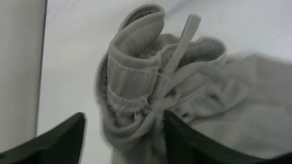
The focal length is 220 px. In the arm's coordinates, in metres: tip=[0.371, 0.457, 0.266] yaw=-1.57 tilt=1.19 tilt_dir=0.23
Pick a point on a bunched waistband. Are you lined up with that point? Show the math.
Bunched waistband: pixel (130, 60)
Where the gripper would land if lowered vertically: (128, 116)
Offset right in the picture ≈ 0.015 m
Offset up in the picture ≈ 0.033 m
Picture right, in the arm's axes = (cos(yaw), sin(yaw)) = (cos(-1.57), sin(-1.57)) = (0.001, -1.000)
Picture up, in the arm's axes = (-sin(yaw), cos(yaw)) = (1.000, 0.001)
Move = offset right × picture right + offset up × picture up = 0.015 × (0.001, -1.000) + 0.033 × (1.000, 0.001) = (0.033, -0.015) m
Target = tip + move = (0.371, 0.457) + (0.033, -0.015) = (0.404, 0.442) m
Distance to move = √(0.033² + (-0.015)²) = 0.036 m
Lined up (within 0.02 m)? 0.036 ≥ 0.02, so no
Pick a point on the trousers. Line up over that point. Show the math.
Trousers: pixel (239, 98)
Where the gripper would land if lowered vertically: (128, 116)
Offset right in the picture ≈ 0.064 m
Offset up in the picture ≈ 0.039 m
Picture right, in the arm's axes = (cos(yaw), sin(yaw)) = (cos(-1.57), sin(-1.57)) = (0.001, -1.000)
Picture up, in the arm's axes = (-sin(yaw), cos(yaw)) = (1.000, 0.001)
Move = offset right × picture right + offset up × picture up = 0.064 × (0.001, -1.000) + 0.039 × (1.000, 0.001) = (0.039, -0.064) m
Target = tip + move = (0.371, 0.457) + (0.039, -0.064) = (0.410, 0.393) m
Distance to move = √(0.039² + (-0.064)²) = 0.075 m
Lined up before moving (within 0.02 m)? 0.075 ≥ 0.02, so no
